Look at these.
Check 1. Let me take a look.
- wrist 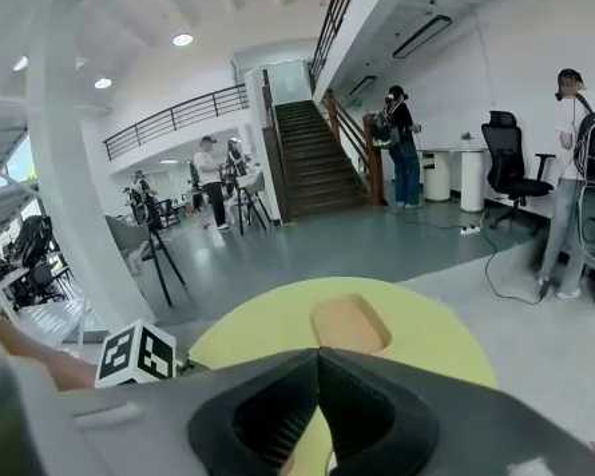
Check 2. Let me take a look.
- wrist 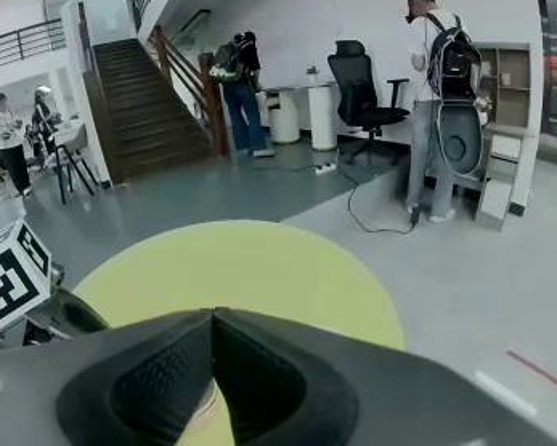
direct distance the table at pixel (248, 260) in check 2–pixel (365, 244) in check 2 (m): 1.35
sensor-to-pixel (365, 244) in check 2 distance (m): 1.68
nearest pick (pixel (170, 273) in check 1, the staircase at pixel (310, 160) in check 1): pixel (170, 273) in check 1
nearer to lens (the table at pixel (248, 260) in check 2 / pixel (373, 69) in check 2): table at pixel (248, 260) in check 2
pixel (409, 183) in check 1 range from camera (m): 2.33
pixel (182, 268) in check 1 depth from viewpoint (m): 2.11
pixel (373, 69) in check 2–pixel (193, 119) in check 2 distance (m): 2.44
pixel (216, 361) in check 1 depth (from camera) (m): 0.38
